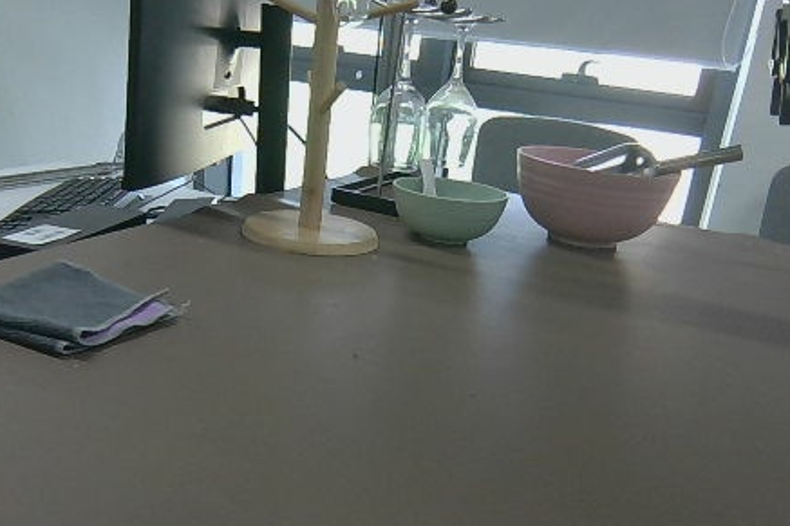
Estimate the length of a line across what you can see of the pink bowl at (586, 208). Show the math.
True span ~ 16.5 cm
Opposite edges: (519, 179), (656, 218)
Apparent span = sqrt((656 - 519)**2 + (218 - 179)**2) = 142 px
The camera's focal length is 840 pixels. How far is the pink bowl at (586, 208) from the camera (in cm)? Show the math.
Distance = focal length * true span / apparent span = 840 * 16.5 / 142 = 97.6 cm
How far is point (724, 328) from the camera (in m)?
0.769
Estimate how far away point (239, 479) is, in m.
0.437
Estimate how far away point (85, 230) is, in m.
0.986
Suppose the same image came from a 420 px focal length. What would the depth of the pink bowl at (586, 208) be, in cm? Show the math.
Distance = focal length * true span / apparent span = 420 * 16.5 / 142 = 48.8 cm
